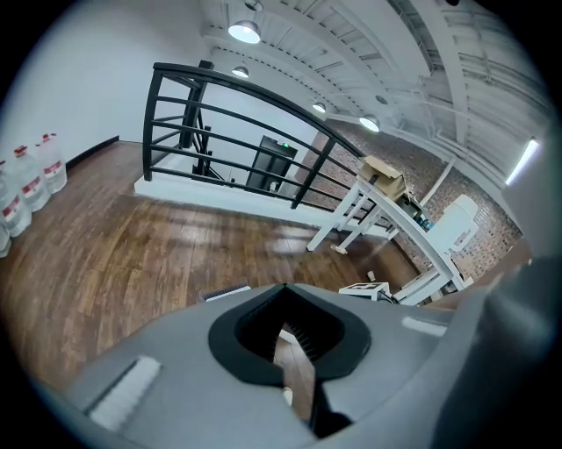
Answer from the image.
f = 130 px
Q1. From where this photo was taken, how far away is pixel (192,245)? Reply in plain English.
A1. Around 0.76 m.

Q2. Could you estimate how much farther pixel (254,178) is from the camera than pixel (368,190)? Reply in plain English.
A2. About 4.44 m further away.

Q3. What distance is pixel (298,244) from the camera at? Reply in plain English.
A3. About 1.24 m.

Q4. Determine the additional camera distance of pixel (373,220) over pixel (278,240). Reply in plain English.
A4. The gap is 0.85 m.

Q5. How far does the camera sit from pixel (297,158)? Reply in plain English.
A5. Its depth is about 6.76 m.

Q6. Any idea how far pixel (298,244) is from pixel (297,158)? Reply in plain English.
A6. Estimated: 6.62 m.

